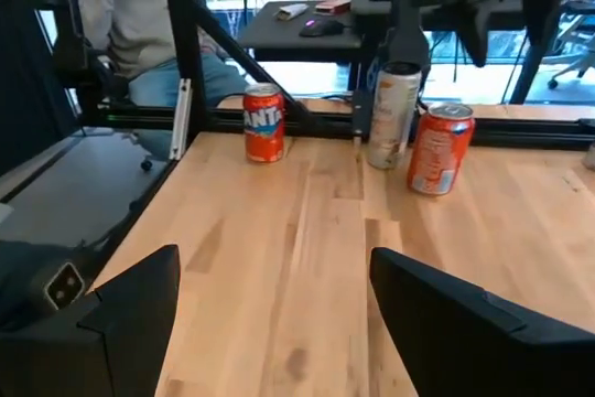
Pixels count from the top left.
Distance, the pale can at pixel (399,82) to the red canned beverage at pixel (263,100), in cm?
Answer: It comes to 19.3 centimeters.
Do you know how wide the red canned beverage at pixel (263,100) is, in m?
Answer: About 0.061 meters, judging by the image.
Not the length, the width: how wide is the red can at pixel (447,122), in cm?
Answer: 6.4 centimeters or so.
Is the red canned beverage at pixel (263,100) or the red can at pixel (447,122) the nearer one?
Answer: The red can is nearer.
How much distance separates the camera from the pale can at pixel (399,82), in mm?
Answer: That's 495 millimeters.
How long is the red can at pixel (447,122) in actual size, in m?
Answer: Roughly 0.127 meters at its longest.
